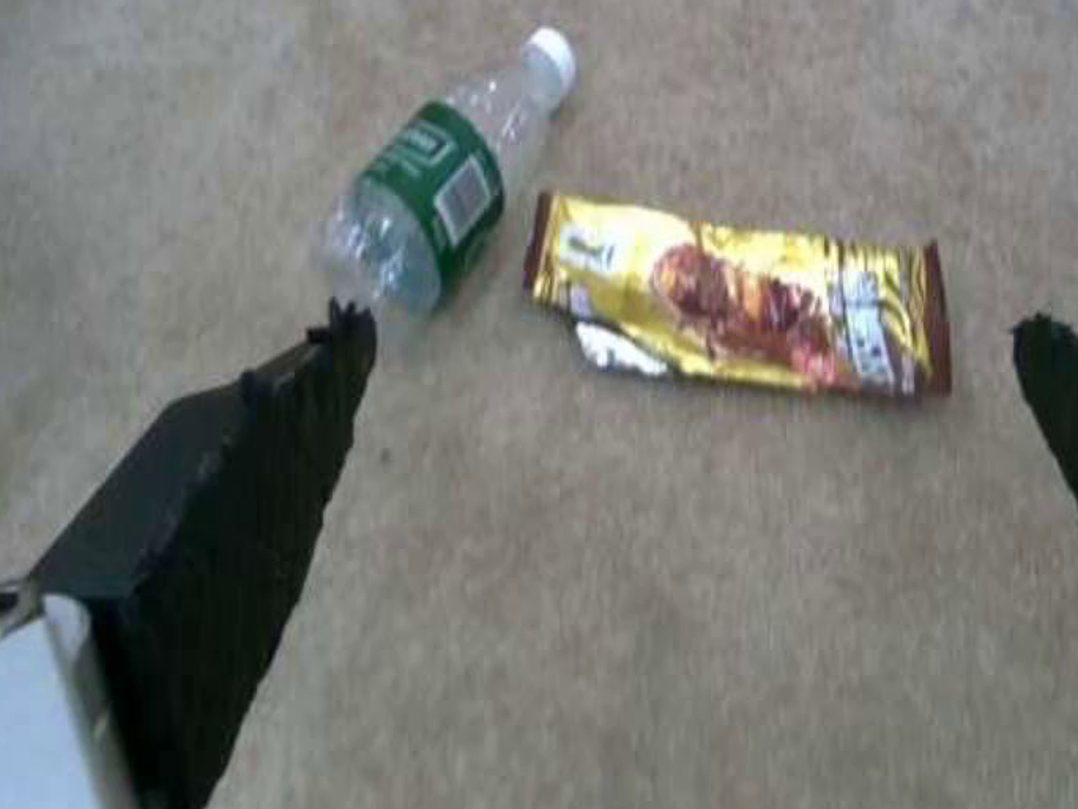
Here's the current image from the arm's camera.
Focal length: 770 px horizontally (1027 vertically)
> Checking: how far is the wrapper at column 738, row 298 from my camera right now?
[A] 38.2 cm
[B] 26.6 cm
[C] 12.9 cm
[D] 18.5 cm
A
